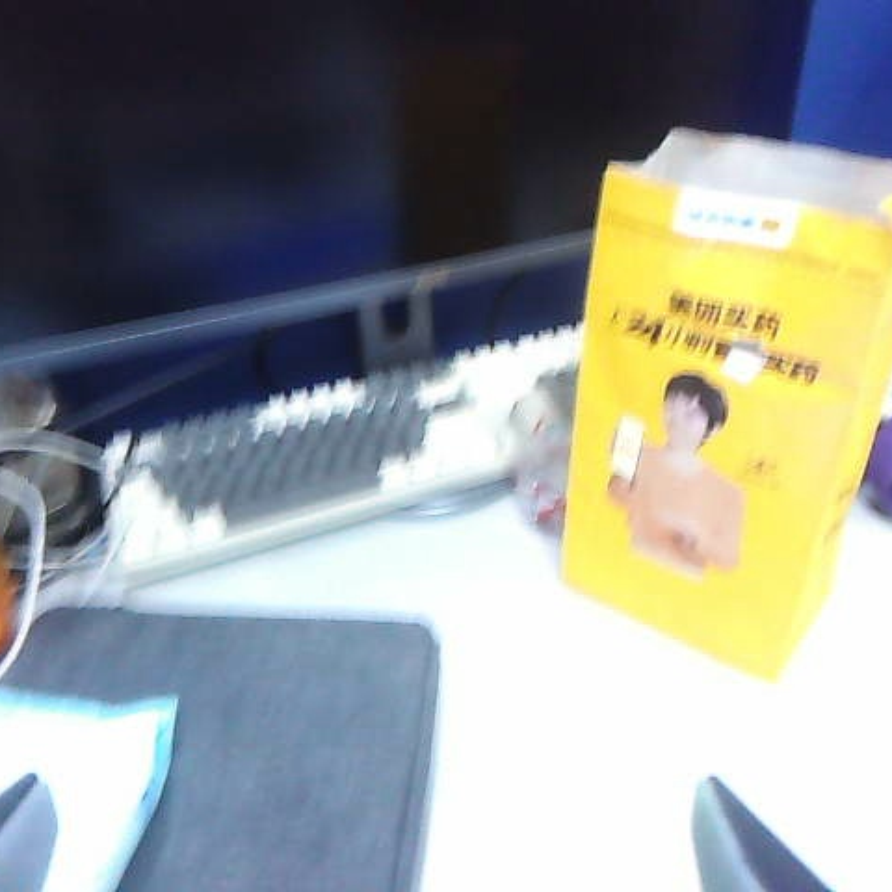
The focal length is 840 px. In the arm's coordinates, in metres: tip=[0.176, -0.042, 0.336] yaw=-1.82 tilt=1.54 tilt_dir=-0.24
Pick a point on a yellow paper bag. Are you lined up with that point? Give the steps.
Yellow paper bag: pixel (755, 274)
Spot straight below the gripper: below the picture
Error right in the picture ≈ 0.141 m
Error up in the picture ≈ 0.325 m
Picture right, in the arm's axes = (cos(yaw), sin(yaw)) = (cos(-1.82), sin(-1.82)) = (-0.247, -0.969)
Picture up, in the arm's axes = (-sin(yaw), cos(yaw)) = (0.969, -0.247)
Move = error right × picture right + error up × picture up = 0.141 × (-0.247, -0.969) + 0.325 × (0.969, -0.247) = (0.280, -0.217) m
Target = tip + move = (0.176, -0.042) + (0.280, -0.217) = (0.456, -0.259) m
Length of the move = √(0.280² + (-0.217)²) = 0.354 m
Lined up (within 0.02 m)? 0.354 ≥ 0.02, so no
